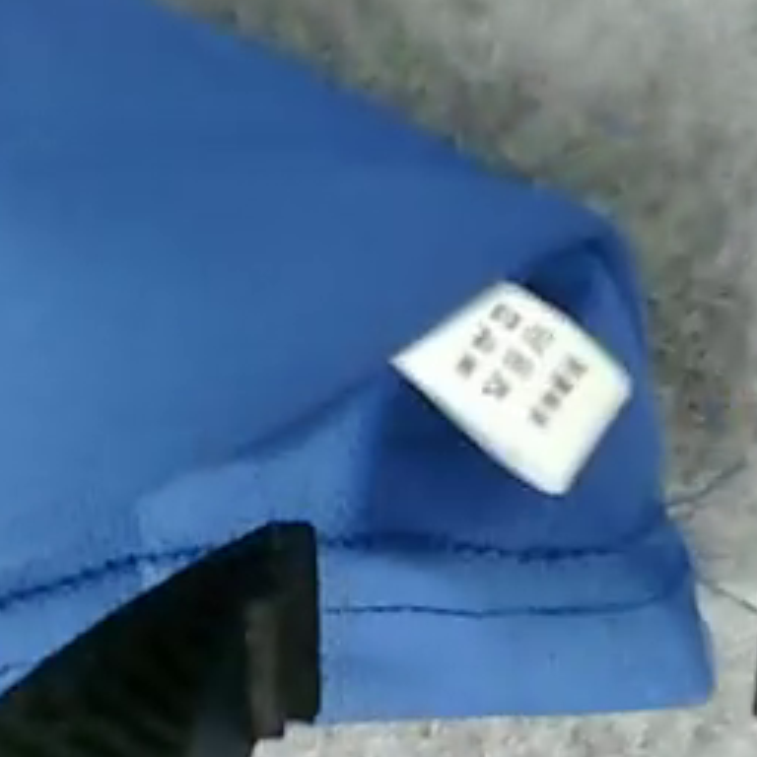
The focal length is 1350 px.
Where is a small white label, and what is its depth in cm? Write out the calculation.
Pixel: (516, 385)
Endpoints: (454, 316), (595, 447)
Span in the image = √((595 − 454)² + (447 − 316)²) = 192 px
Actual span ≈ 1.6 cm
Depth = focal length × actual span / span in the image = 1350 × 1.6 / 192 = 11.2 cm
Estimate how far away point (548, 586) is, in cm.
13.4
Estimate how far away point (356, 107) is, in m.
0.12
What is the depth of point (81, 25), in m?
0.11
